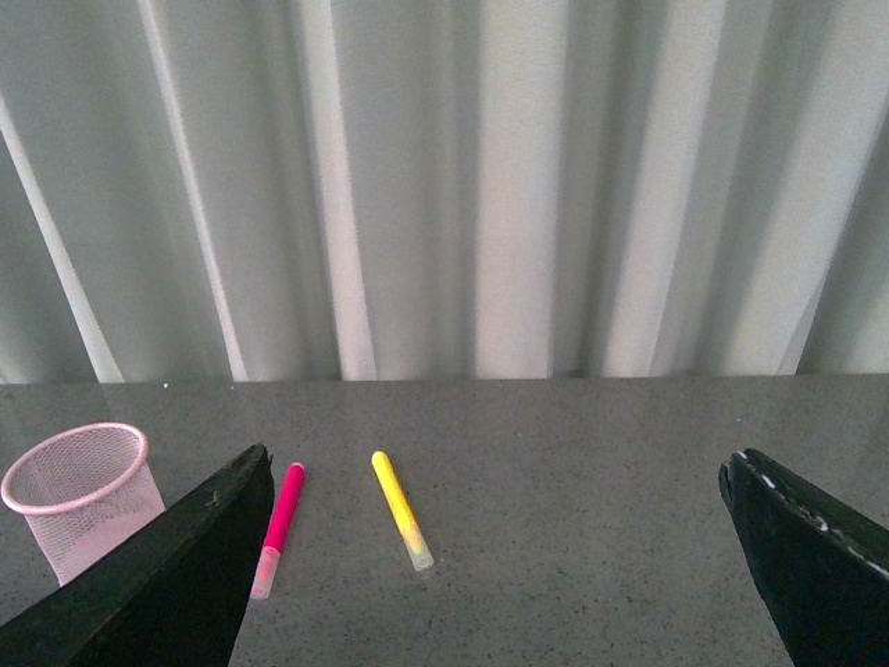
[INFO] jaw tip to the pink pen distance (centimetres): 39.6
